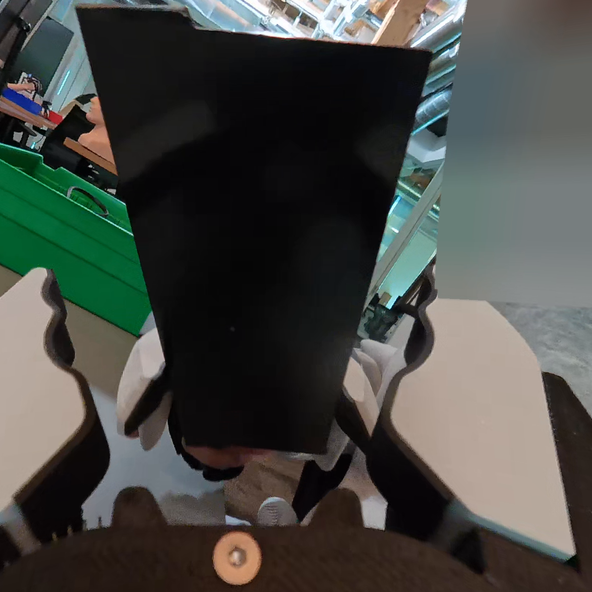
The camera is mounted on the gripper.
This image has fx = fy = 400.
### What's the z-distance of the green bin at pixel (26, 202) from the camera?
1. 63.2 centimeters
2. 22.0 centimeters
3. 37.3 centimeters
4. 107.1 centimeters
3

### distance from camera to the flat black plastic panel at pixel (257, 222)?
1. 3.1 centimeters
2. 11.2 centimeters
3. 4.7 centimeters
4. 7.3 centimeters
2

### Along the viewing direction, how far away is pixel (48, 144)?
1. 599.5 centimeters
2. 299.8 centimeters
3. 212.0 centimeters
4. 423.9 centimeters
2

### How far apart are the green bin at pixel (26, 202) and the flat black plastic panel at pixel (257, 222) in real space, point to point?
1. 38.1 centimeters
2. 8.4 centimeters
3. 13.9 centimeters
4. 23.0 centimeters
1

